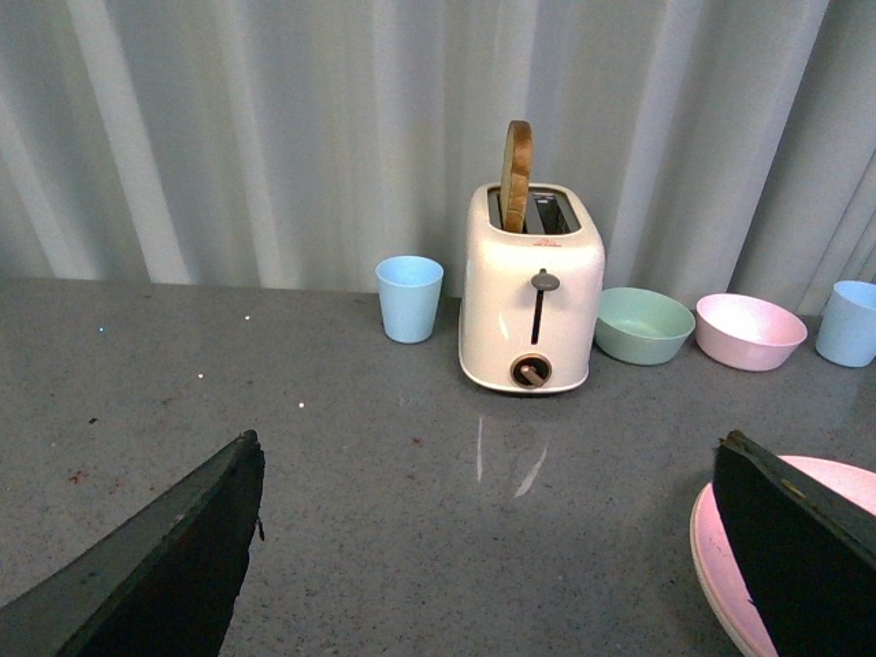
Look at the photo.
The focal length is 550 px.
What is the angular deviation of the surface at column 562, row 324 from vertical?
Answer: 3 deg
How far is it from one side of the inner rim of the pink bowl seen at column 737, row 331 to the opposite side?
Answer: 0.12 metres
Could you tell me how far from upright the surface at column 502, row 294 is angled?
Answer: 0 deg
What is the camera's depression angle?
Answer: 30 deg
